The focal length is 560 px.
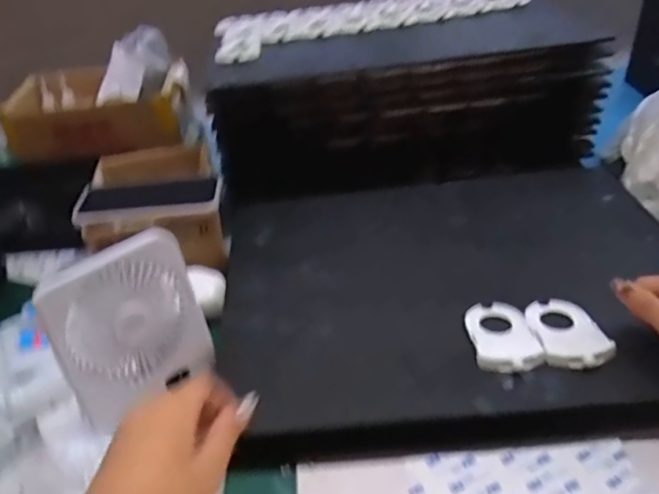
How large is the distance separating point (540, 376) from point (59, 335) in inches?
15.79

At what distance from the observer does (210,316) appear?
588 mm

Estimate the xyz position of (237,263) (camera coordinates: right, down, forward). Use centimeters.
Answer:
(-10.7, 1.8, 64.6)

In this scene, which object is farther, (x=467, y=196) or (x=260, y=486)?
(x=467, y=196)

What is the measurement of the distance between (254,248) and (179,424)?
0.356 metres

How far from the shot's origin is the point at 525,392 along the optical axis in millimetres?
474

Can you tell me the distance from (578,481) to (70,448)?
41.9 cm

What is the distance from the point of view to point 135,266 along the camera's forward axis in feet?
1.562

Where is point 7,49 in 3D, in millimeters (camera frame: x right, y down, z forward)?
(-703, -433, 1186)

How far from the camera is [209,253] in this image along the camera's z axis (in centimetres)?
63.9

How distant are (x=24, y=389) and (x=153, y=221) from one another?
0.210 metres

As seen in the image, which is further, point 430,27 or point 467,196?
point 430,27

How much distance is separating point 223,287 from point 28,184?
40.2 centimetres

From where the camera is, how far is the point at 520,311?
548 millimetres

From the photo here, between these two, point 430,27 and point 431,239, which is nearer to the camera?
point 431,239

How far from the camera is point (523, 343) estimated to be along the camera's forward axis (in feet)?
1.676

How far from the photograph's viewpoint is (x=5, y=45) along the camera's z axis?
1183mm

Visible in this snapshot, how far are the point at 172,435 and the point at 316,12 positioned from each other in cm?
77.1

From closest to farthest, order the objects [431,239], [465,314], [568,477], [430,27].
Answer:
1. [568,477]
2. [465,314]
3. [431,239]
4. [430,27]

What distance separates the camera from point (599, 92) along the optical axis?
0.718 meters

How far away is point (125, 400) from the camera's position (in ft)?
1.639

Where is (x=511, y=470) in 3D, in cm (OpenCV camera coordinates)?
(14.5, 17.8, 46.2)

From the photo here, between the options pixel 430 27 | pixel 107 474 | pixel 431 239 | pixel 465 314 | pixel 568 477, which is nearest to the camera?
pixel 107 474
